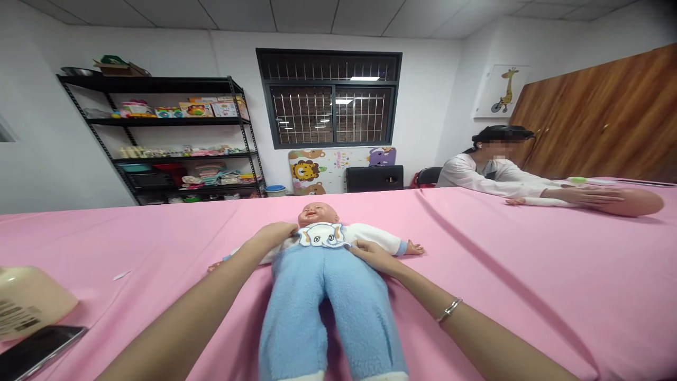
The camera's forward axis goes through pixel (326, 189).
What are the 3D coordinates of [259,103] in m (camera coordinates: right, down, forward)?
(-0.821, -1.393, 2.054)

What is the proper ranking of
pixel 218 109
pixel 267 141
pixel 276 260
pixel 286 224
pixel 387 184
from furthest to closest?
pixel 387 184, pixel 267 141, pixel 218 109, pixel 286 224, pixel 276 260

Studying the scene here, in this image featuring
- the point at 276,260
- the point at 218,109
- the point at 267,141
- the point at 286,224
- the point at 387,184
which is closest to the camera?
the point at 276,260

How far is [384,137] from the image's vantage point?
2.432 metres

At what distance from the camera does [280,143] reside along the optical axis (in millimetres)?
2234

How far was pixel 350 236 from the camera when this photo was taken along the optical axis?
15.72 inches

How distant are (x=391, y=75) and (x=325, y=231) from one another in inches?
109.34

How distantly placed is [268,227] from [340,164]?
2.138 m

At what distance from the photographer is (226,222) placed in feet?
2.051

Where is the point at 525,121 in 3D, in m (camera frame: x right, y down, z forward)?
(2.397, -1.095, 2.049)

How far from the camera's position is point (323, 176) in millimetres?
2427

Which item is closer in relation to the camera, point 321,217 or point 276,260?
point 276,260

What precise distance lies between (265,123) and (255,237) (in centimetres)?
222.9

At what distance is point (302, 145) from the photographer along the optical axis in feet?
7.661

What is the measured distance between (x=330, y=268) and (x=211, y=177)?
2551 millimetres

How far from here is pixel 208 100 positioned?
1791mm

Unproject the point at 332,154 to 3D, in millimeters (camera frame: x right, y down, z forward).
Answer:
(71, -642, 2291)

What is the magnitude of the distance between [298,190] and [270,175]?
1.611 feet

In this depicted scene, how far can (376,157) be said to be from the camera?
2.483m

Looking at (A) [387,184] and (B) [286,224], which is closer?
(B) [286,224]

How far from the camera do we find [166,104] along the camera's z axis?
182.9 cm

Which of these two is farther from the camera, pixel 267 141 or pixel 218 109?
pixel 267 141

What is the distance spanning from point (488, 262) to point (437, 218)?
9.15 inches
